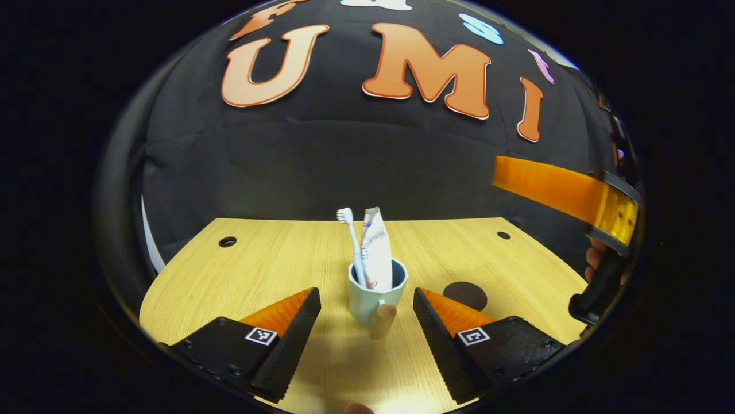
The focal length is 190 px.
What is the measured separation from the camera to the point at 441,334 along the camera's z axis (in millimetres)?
78

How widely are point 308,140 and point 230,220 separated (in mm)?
433

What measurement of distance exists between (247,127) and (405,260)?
23.84 inches

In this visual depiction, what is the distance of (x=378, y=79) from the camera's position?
38.7cm

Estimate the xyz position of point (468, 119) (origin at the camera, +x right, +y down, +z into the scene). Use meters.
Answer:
(0.336, -0.338, 0.465)

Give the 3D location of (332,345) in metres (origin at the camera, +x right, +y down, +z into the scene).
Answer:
(-0.051, 0.233, 0.204)

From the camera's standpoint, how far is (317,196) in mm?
558

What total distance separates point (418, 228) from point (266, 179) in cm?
51.7

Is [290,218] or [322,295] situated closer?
[322,295]

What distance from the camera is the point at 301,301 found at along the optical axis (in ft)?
0.39

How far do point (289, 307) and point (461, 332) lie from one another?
0.377 feet

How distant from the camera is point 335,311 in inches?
10.87

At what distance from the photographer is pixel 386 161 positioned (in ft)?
1.75

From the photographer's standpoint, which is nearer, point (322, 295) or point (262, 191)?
point (322, 295)

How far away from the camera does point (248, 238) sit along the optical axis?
0.46 metres

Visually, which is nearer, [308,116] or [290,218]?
[308,116]

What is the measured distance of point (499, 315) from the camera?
0.23m
